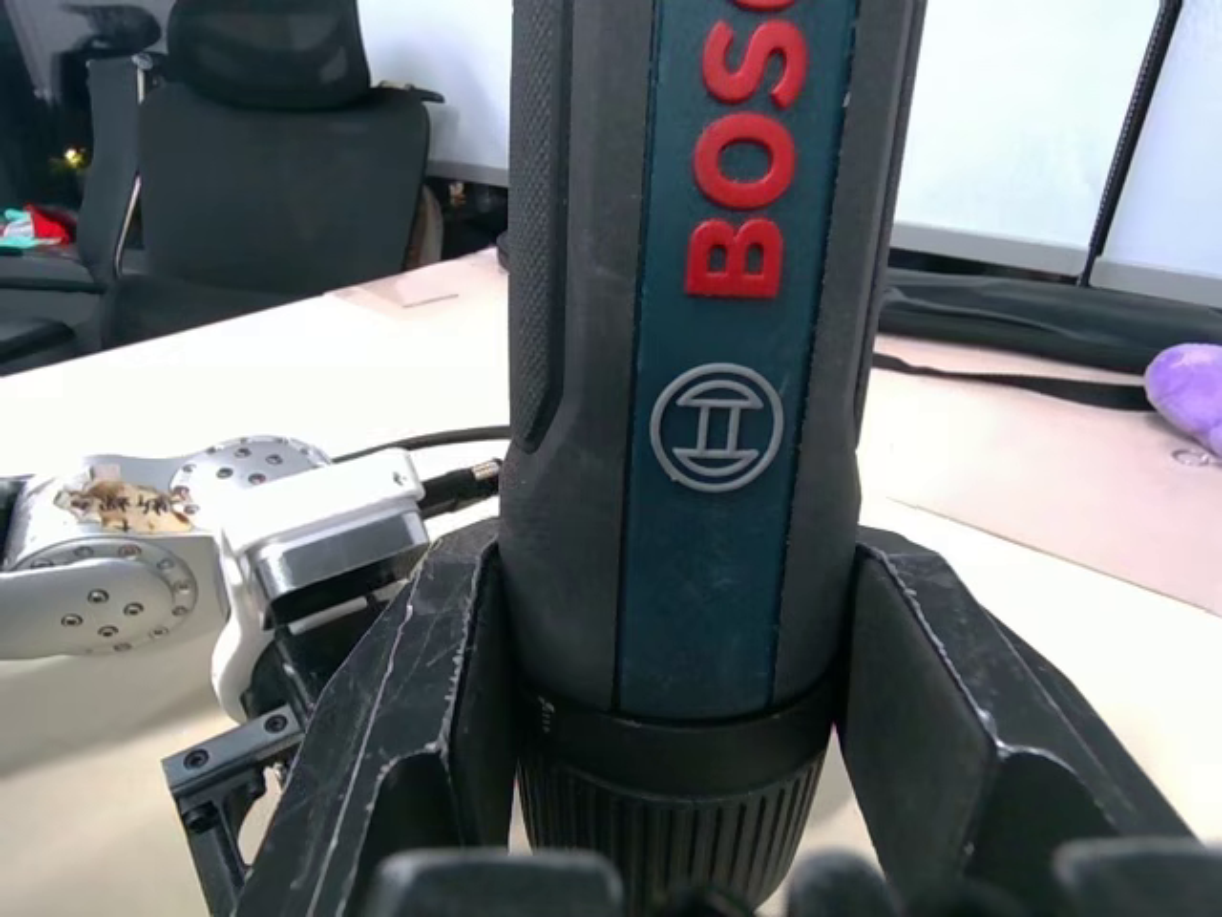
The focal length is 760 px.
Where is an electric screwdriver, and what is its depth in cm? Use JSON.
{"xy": [707, 148], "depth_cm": 6.1}
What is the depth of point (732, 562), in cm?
6.9
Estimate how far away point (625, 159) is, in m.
0.062
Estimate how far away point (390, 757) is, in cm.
5.7
